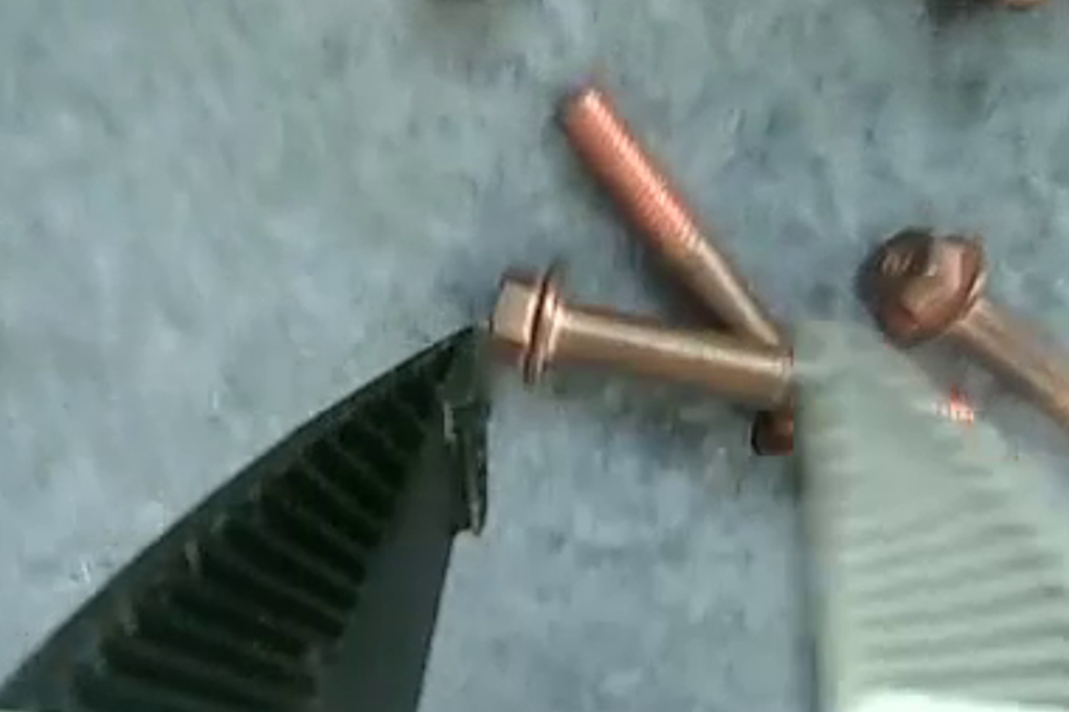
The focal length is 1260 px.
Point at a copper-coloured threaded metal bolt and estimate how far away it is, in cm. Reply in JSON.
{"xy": [538, 327], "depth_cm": 19.7}
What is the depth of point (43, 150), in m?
0.189
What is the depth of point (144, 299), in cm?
19.4
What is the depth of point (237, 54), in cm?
19.1
